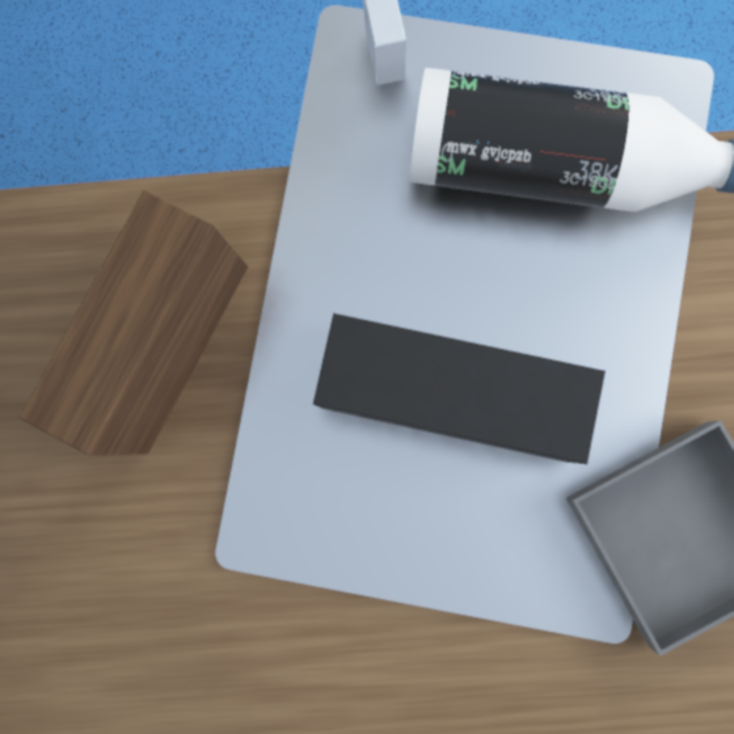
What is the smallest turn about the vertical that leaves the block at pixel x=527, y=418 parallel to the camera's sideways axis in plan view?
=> 12°
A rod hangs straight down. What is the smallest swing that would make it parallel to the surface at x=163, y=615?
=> 90°
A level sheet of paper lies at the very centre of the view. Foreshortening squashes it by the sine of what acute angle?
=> 84°
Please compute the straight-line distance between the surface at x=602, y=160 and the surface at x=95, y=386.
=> 12 in
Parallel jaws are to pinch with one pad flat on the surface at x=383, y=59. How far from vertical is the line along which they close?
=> 90°
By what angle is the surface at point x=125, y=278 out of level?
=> 0°
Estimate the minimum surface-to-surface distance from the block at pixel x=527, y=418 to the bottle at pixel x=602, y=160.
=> 4 in
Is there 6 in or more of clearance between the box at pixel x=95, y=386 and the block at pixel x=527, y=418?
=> no
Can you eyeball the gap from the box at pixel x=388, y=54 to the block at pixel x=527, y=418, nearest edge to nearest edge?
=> 6 in
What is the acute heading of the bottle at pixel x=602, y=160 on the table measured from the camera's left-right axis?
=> 9°
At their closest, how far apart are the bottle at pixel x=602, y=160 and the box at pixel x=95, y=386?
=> 4 in
